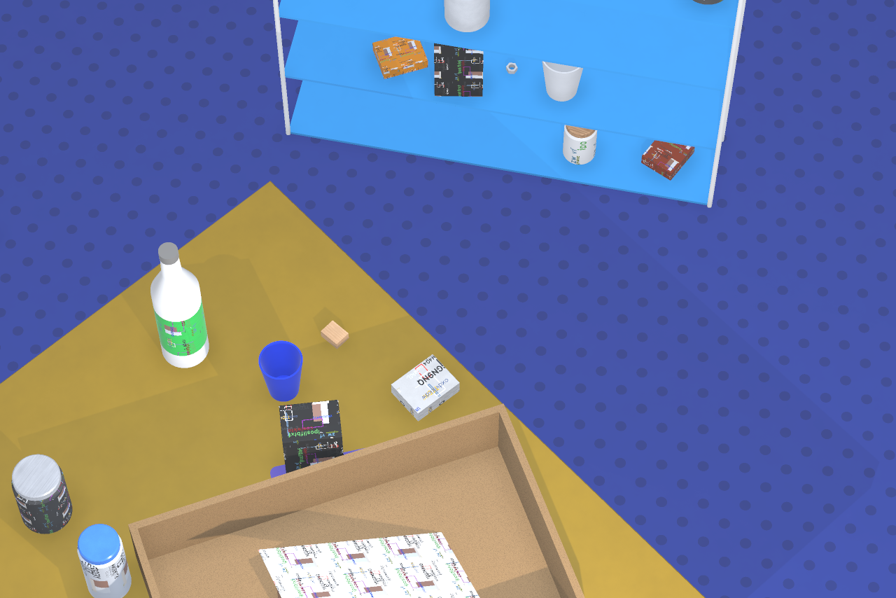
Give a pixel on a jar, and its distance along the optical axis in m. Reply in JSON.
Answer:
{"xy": [103, 561], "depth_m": 3.943}

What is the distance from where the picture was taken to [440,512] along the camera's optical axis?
4.14 metres

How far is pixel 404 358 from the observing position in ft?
14.04

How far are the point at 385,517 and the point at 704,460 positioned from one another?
1054 mm

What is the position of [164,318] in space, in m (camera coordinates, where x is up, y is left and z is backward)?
(-0.030, 0.440, -4.139)

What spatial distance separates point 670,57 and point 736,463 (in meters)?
0.77

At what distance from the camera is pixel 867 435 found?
5.04 meters

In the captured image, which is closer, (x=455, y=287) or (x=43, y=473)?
(x=43, y=473)

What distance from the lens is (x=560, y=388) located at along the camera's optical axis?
509.2 centimetres

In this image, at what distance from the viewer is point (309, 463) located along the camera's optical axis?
4104 mm

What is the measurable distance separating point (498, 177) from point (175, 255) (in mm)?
1414

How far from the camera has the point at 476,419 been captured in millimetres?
4089

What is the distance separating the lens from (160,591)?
4.07 metres

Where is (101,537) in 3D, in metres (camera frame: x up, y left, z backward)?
(-0.353, 0.514, -3.957)

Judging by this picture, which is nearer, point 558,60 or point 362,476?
point 362,476

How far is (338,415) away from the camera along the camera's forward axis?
4058mm

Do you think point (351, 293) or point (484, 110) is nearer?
point (351, 293)

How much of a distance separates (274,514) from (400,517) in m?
0.20
